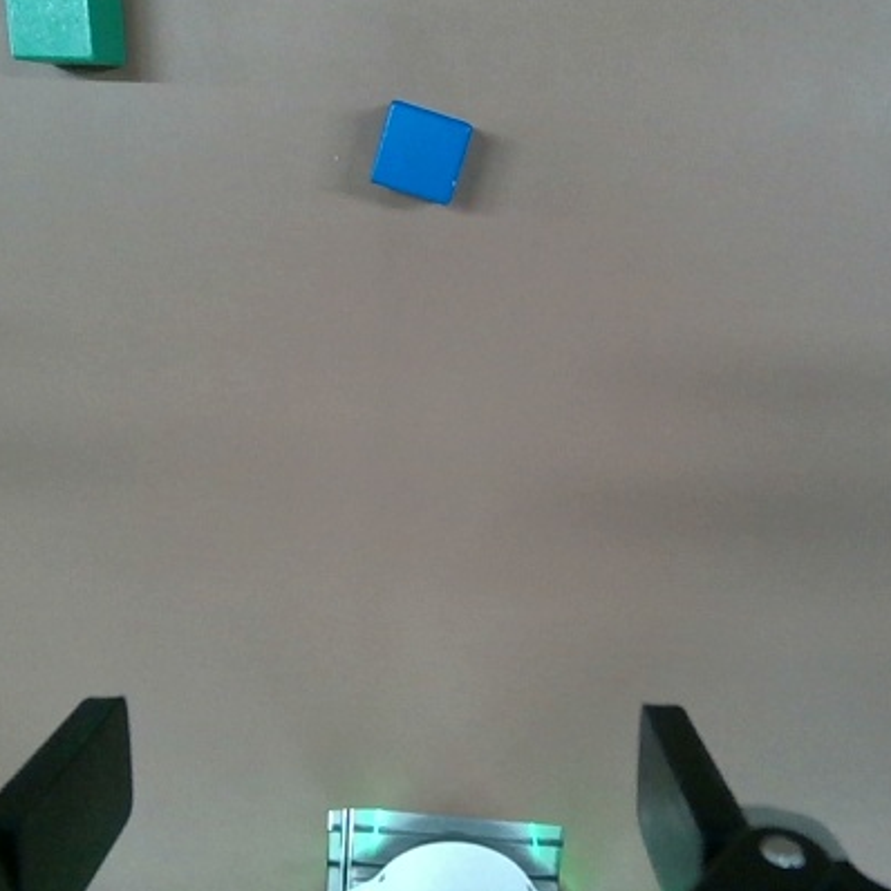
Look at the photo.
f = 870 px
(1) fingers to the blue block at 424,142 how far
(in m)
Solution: 0.406m
